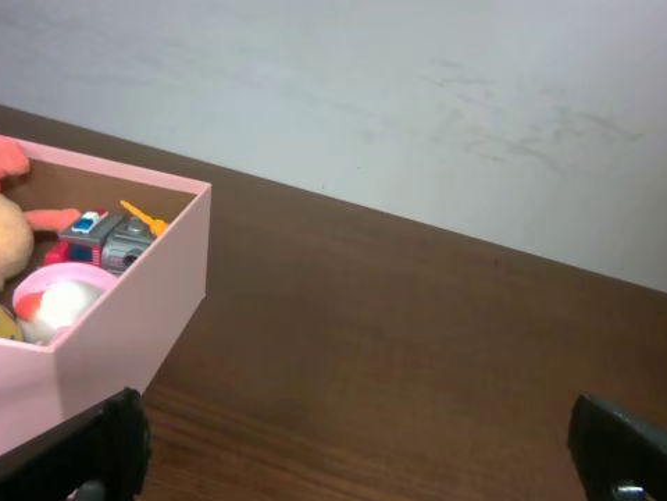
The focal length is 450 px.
Query: Work out how far the white wall @ (409, 96) is from the camera's viewpoint.
Result: 556 mm.
Query: Nearer to camera: the spot at (260, 240), or the spot at (589, 379)?
Result: The spot at (589, 379).
Query: How far from the spot at (556, 297) is the white wall @ (409, 96)?
Result: 303 mm.
